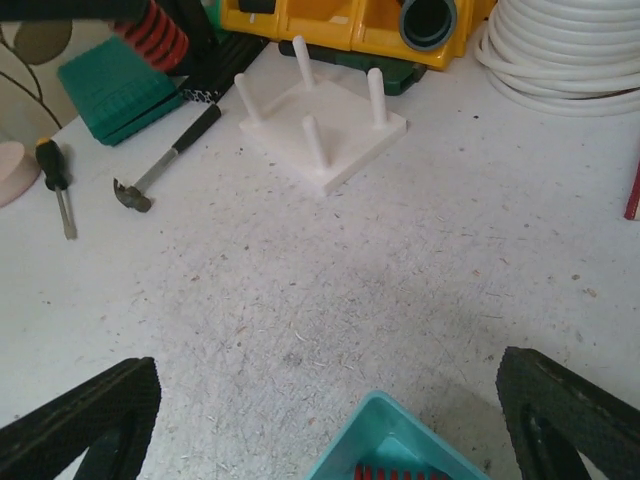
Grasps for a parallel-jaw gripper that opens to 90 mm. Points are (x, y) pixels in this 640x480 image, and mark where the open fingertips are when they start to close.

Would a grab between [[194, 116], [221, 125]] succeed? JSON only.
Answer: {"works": false, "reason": "off_balance"}

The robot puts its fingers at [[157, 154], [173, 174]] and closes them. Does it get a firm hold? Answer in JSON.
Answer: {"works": true}

